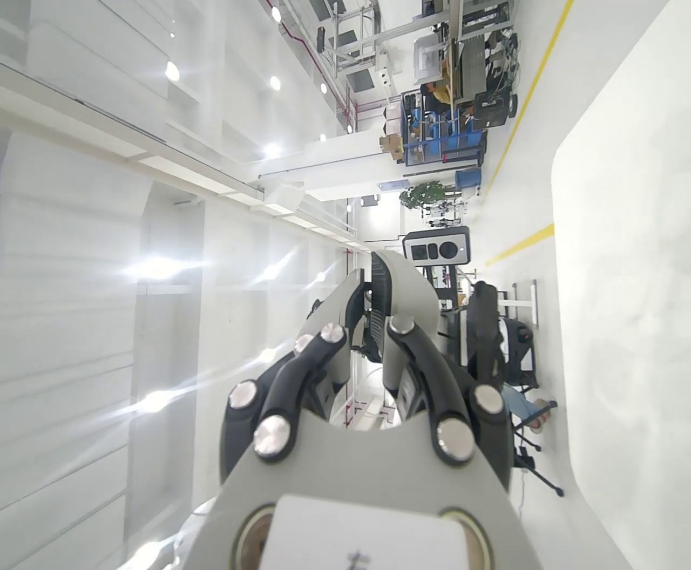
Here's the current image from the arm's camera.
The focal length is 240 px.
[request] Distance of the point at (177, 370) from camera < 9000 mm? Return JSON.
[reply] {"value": true}
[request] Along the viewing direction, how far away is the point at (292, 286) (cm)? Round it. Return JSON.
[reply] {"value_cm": 597}
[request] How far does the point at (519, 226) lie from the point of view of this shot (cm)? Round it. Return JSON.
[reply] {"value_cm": 284}
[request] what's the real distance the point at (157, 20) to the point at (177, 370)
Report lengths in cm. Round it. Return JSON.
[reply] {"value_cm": 527}
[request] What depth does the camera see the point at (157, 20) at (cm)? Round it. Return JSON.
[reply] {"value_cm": 345}
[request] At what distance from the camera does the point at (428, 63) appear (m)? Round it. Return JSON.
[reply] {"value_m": 3.34}
